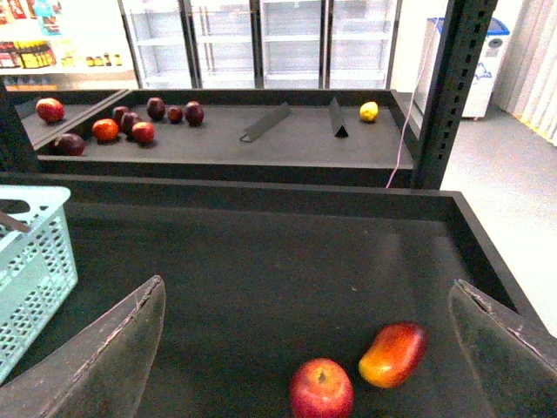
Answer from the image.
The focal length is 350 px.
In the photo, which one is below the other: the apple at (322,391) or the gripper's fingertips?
In the photo, the apple at (322,391) is below the gripper's fingertips.
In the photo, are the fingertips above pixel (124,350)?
Yes.
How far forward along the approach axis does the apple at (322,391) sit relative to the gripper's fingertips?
172 mm or so.
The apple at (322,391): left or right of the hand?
Should be right.
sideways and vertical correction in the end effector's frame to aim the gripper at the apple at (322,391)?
Go 43 mm to the right and 318 mm down.
